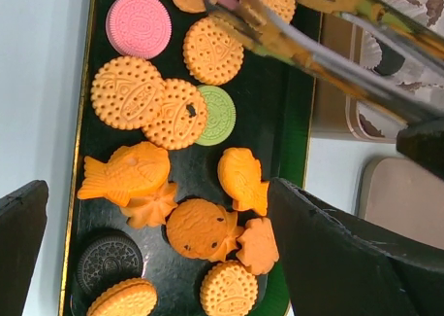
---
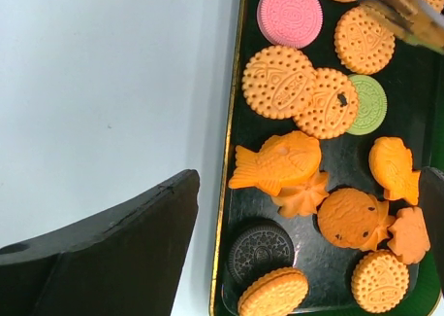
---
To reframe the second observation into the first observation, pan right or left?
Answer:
right
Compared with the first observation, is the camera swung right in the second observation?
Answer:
no
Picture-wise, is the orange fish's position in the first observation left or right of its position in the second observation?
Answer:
left
